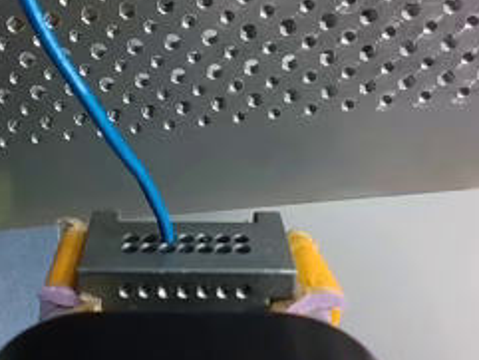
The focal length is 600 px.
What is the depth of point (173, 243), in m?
0.117
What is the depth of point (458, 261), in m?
0.554
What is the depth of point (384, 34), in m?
0.309
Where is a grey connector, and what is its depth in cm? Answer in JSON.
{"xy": [187, 281], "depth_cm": 11.0}
